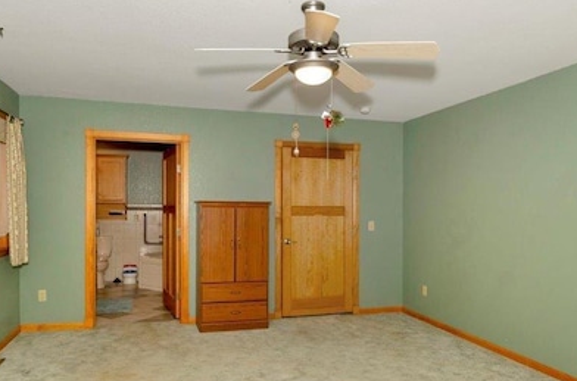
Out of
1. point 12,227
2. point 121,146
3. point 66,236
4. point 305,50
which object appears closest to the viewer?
point 305,50

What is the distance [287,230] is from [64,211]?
101 inches

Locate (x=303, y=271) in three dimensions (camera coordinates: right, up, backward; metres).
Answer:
(0.18, -1.02, -5.48)

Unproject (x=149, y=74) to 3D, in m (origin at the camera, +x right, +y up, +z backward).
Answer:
(-1.22, 1.01, -3.82)

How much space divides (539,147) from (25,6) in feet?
13.2

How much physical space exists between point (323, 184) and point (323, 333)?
1845 millimetres

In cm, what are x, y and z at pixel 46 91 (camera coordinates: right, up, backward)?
(-250, 101, -444)

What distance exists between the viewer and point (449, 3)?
258 cm

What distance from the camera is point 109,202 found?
24.6 ft

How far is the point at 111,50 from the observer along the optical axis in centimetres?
325

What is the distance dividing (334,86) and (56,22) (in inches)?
97.0

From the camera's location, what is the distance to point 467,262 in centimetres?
472

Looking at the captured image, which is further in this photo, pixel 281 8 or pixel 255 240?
pixel 255 240

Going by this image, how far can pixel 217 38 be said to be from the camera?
3038 mm

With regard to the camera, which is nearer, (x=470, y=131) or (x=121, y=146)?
(x=470, y=131)

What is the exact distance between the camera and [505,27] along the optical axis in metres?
2.92

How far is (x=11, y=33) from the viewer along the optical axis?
293 cm

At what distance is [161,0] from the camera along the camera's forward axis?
2.48m

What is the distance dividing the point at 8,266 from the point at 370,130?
4435 mm

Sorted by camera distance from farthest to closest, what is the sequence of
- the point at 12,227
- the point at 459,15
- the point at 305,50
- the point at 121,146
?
the point at 121,146 > the point at 12,227 > the point at 459,15 > the point at 305,50

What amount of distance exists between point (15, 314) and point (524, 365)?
4.91 metres

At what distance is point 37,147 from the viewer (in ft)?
15.0

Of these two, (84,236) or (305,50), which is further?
(84,236)
